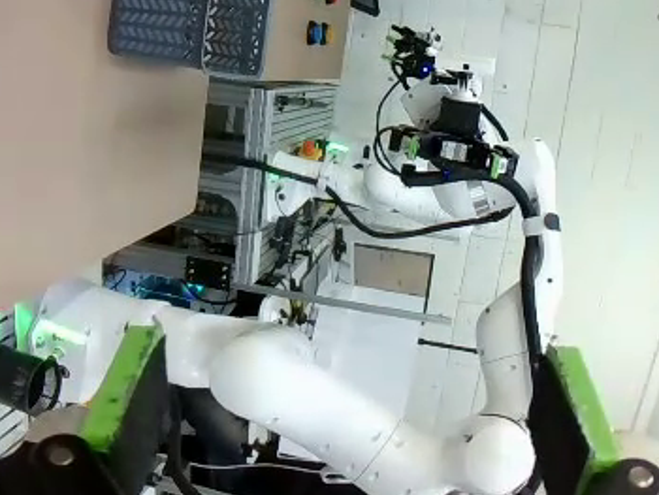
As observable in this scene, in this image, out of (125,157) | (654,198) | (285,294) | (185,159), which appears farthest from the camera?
(654,198)

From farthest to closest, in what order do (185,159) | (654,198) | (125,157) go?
1. (654,198)
2. (185,159)
3. (125,157)

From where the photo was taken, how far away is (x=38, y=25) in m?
0.611

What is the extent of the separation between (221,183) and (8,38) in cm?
142.9

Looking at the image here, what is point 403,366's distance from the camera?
88.28 inches

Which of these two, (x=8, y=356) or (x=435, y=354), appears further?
(x=435, y=354)

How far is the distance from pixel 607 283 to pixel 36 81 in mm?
2844

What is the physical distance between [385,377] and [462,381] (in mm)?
1113

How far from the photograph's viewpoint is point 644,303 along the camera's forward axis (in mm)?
2959

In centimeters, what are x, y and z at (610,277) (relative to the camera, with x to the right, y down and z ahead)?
(129.1, 15.7, 296.4)

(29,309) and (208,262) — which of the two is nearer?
(29,309)

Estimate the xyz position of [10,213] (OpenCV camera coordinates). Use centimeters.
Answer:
(-31.7, -2.9, 63.0)

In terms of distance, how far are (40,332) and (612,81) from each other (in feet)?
8.652

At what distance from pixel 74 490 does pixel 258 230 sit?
1.882 meters

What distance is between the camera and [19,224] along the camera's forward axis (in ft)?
2.131

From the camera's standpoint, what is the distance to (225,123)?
2075 millimetres

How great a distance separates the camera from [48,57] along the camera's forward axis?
25.05 inches

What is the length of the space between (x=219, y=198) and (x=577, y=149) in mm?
1662

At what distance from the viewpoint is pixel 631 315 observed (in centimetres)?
298.1

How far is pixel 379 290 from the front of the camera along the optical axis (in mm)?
2483

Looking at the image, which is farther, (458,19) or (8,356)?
(458,19)

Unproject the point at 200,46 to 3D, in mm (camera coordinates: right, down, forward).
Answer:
(-141, -219, 715)

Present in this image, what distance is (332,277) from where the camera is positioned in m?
2.589
